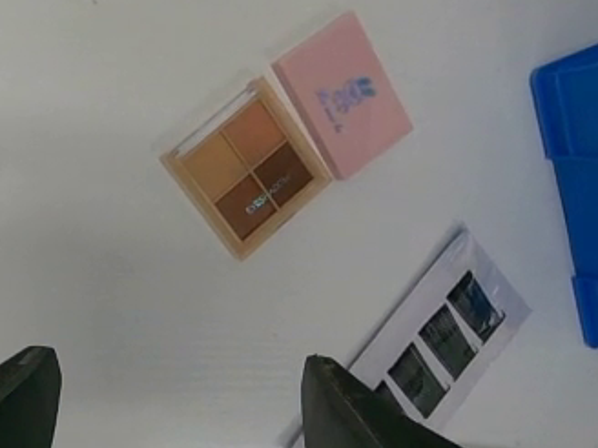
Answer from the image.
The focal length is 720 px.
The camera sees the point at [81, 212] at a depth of 33.8 centimeters.
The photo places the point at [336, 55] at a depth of 39.0 centimeters.
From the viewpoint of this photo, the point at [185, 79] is 35.8 centimeters away.
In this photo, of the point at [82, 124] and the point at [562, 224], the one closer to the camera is the point at [82, 124].
